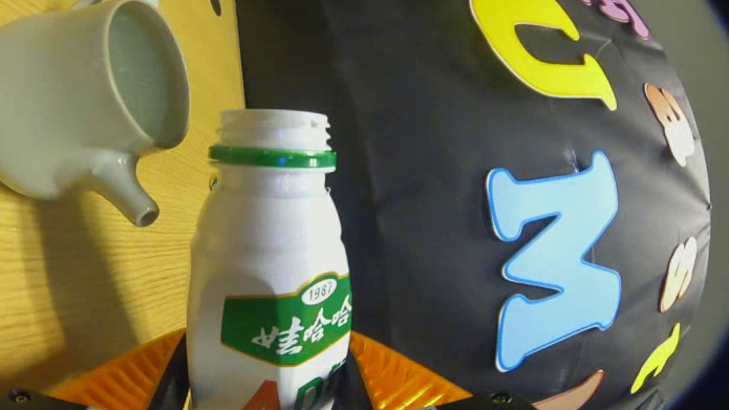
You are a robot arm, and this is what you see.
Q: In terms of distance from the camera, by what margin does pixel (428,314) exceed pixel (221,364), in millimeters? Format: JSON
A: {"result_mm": 369}
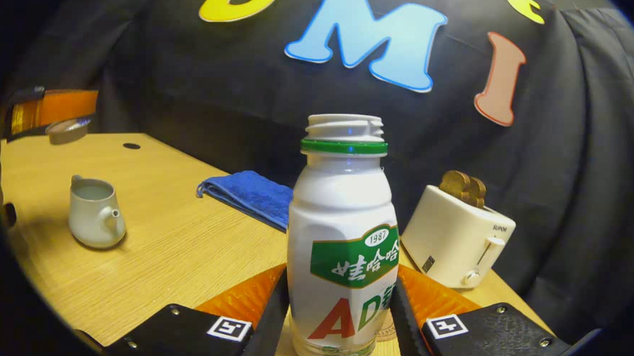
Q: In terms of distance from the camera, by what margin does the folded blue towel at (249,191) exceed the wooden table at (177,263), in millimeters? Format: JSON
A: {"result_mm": 234}
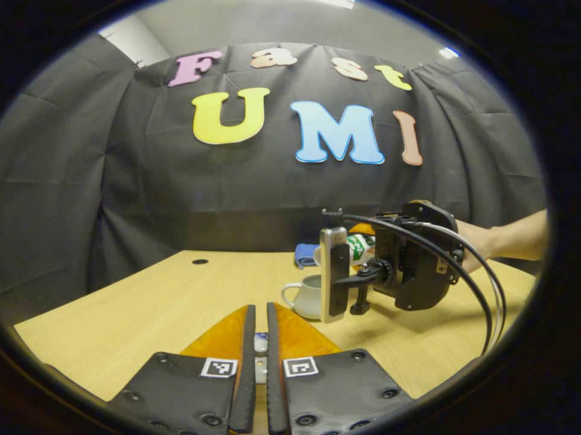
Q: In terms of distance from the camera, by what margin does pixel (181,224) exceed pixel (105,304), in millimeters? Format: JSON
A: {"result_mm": 471}
